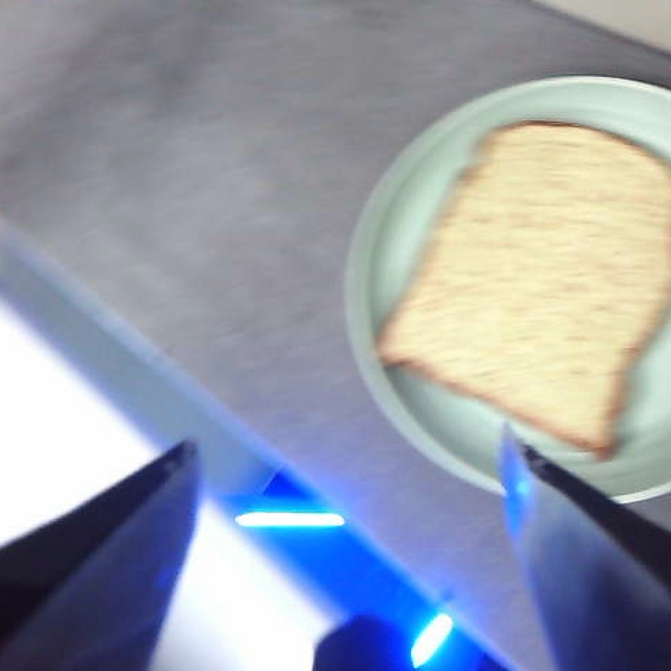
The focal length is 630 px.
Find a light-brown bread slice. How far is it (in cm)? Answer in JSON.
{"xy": [547, 280], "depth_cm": 29.4}
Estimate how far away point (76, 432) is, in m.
0.413
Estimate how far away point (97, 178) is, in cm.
44.4
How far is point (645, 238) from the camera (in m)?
0.283
